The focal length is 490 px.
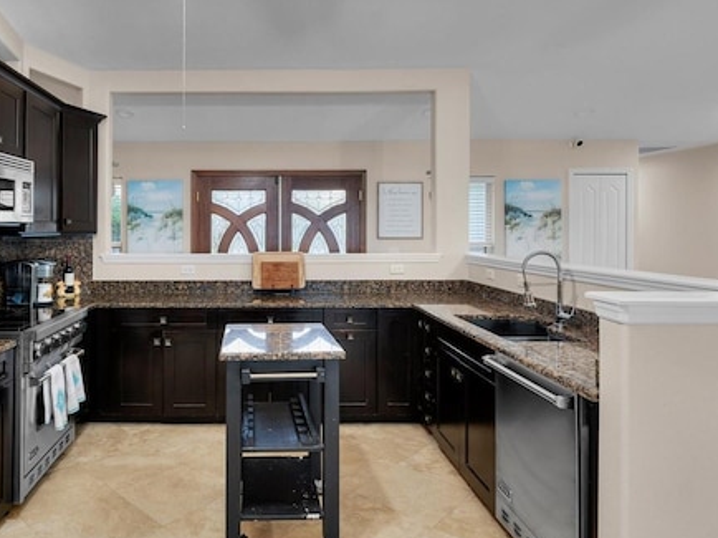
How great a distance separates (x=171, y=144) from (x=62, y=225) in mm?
2812

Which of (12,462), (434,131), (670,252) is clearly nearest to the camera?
(12,462)

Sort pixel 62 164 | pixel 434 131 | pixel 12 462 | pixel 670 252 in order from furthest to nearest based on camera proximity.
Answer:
pixel 670 252 > pixel 434 131 > pixel 62 164 > pixel 12 462

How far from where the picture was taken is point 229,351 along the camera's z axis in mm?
2089

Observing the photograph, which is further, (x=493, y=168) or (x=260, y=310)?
(x=493, y=168)

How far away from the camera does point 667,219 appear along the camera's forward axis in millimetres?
6961

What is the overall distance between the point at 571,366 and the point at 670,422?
1.26ft

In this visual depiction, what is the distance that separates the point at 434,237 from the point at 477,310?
0.84 m

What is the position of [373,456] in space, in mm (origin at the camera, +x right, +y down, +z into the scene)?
(68, 1146, 3243)

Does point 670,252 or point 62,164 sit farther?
point 670,252

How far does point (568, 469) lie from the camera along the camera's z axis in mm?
1965

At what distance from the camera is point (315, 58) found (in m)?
3.58

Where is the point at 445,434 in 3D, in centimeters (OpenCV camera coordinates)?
(51, 98, 320)

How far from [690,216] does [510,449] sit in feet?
18.4

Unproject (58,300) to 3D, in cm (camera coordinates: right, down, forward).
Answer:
(-218, 23, 340)

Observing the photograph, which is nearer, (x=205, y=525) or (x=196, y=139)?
(x=205, y=525)

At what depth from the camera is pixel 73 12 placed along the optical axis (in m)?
2.76

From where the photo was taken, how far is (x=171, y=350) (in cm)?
346

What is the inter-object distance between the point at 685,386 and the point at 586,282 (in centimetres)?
100

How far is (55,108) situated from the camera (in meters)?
3.11

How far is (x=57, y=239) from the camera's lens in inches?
142

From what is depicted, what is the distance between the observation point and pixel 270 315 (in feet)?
11.6

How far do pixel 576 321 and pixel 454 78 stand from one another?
85.7 inches
